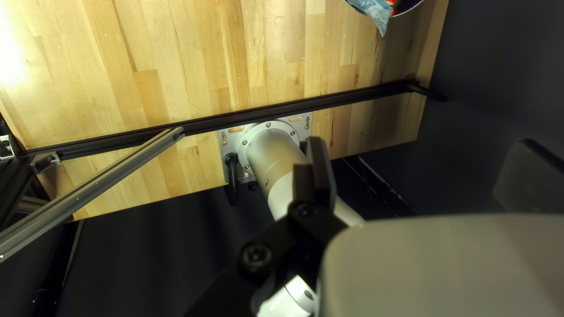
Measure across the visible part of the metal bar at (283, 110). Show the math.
True size ≈ 64.9 cm
Endpoints: (57, 152), (415, 86)
Apparent size = √((415 − 57)² + (152 − 86)²) = 364 px
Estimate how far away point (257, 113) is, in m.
0.573
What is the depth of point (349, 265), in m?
0.068
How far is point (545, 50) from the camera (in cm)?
47.6
